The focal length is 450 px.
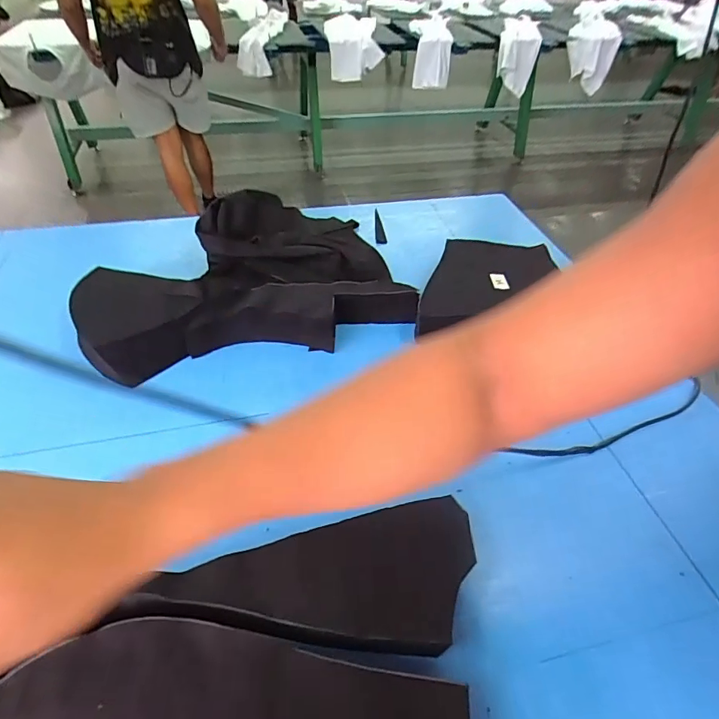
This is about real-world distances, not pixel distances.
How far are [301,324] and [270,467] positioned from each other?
1.439 feet

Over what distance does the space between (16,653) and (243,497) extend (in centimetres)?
11.2

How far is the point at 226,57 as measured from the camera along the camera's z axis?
2.41 meters

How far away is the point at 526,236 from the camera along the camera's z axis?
1.02 m

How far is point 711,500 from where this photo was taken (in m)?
0.54

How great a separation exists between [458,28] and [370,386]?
257.3 cm

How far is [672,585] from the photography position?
47.6 centimetres

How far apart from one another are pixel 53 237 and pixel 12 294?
0.14m

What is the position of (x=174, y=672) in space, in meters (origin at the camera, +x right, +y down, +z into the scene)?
(-0.146, 0.247, 0.353)

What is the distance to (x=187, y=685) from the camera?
34.8cm

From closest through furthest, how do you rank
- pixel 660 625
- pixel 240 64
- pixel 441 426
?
pixel 441 426
pixel 660 625
pixel 240 64

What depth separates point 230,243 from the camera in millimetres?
792

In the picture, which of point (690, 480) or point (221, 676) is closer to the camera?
point (221, 676)

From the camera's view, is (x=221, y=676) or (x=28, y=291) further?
(x=28, y=291)

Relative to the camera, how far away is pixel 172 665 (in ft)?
1.17

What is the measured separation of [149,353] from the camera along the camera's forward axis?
64.3 cm

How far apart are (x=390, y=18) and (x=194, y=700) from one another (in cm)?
285.2

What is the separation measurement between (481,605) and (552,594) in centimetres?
7.9

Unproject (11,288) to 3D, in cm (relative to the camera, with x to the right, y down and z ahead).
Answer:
(-65.5, -13.4, 84.2)

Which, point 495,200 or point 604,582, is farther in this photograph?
point 495,200

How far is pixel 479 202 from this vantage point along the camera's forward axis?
3.420ft

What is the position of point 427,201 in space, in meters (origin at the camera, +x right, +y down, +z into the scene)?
(0.157, -0.362, 1.027)

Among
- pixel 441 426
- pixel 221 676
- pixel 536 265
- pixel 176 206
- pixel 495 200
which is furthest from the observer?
pixel 176 206
